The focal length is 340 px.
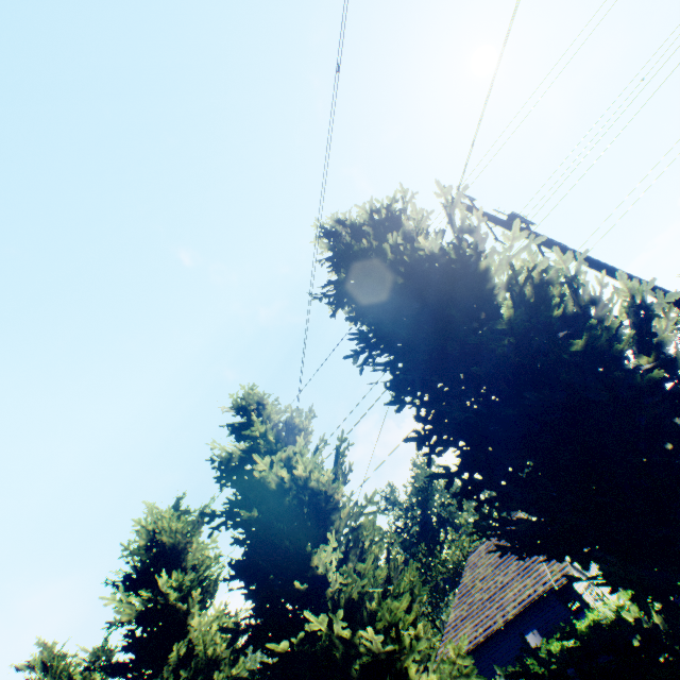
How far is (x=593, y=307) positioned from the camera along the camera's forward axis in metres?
5.02

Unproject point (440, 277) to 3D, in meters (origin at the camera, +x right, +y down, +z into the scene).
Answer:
(1.69, -1.04, 5.71)

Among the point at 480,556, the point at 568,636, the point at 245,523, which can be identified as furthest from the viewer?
the point at 480,556

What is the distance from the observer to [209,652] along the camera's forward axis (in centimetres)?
824

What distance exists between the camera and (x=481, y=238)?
268 inches

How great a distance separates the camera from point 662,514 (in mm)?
3701

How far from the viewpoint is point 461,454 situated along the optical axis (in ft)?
15.4

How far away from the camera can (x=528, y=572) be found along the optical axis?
2173cm

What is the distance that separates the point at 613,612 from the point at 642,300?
2068 cm

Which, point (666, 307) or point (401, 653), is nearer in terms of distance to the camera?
point (666, 307)

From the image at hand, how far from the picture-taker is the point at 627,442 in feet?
11.7

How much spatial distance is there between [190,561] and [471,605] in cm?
2246

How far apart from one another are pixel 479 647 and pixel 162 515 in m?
22.0

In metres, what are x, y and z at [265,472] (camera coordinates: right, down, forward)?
(-1.54, 2.71, 6.98)

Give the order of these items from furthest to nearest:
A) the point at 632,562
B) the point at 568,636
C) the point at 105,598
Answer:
the point at 105,598
the point at 632,562
the point at 568,636

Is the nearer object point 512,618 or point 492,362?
point 492,362

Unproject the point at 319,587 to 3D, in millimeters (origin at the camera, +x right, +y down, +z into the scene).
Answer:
(-403, 4811, 6621)

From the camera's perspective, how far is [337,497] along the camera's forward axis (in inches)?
294

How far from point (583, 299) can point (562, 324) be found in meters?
0.44

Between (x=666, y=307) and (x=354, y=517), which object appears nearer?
(x=666, y=307)

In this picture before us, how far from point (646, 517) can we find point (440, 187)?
19.4ft

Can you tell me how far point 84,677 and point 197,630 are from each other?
6433 mm

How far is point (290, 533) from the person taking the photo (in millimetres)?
6699
